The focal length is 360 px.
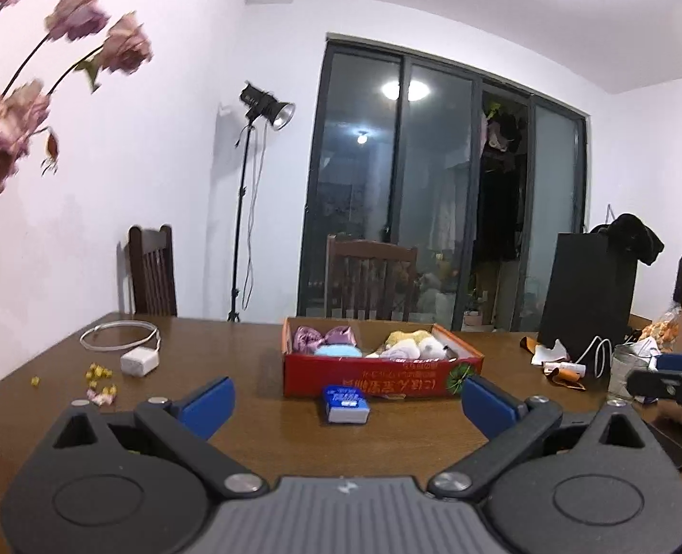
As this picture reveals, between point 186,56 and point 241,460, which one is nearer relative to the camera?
point 241,460

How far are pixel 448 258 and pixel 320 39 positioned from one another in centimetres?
178.6

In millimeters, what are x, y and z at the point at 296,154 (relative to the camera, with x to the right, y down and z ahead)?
(-278, -752, 2100)

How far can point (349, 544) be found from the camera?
43mm

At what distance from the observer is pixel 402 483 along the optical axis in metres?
0.06

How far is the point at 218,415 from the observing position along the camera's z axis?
121 millimetres

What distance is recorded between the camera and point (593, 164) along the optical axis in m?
2.42

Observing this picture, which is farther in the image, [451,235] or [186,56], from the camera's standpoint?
[451,235]

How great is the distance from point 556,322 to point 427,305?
171.9 cm

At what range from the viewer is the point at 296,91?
6.715ft

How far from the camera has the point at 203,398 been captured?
0.11 m

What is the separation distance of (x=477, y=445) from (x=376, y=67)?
2472 mm

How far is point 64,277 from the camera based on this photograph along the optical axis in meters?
0.59

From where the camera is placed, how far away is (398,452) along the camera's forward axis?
0.39m

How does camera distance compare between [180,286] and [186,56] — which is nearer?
[186,56]

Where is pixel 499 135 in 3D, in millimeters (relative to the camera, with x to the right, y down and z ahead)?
(1244, -1133, 2481)

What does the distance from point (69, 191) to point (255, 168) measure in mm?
1543

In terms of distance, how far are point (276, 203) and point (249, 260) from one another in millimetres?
382

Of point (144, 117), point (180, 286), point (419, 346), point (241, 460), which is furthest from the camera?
point (180, 286)

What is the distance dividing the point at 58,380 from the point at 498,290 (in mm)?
2936

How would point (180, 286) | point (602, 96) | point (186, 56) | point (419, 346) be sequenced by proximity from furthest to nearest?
point (602, 96), point (180, 286), point (186, 56), point (419, 346)

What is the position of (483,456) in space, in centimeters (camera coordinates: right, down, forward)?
(3.1, 3.9, 6.7)

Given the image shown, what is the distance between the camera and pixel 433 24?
208.6cm
